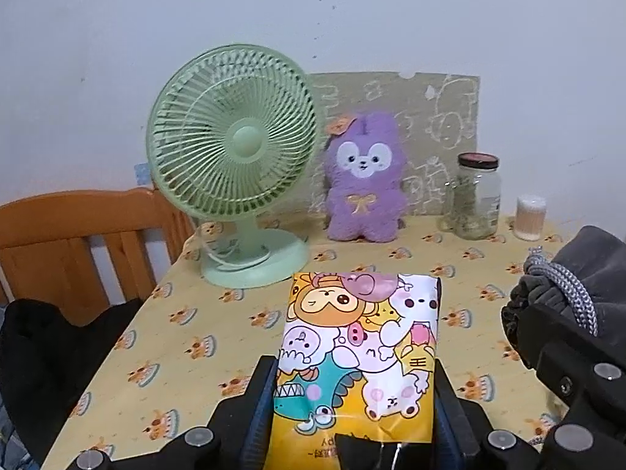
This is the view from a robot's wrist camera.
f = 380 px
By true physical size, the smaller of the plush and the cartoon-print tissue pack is the cartoon-print tissue pack.
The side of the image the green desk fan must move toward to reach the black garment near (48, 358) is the left.
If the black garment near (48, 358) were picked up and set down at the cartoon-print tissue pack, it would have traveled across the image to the right.
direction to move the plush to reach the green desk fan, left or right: left
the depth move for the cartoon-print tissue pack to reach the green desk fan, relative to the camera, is farther
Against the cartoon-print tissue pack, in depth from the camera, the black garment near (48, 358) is farther.
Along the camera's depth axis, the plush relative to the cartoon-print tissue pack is farther.
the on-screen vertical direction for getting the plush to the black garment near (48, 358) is down
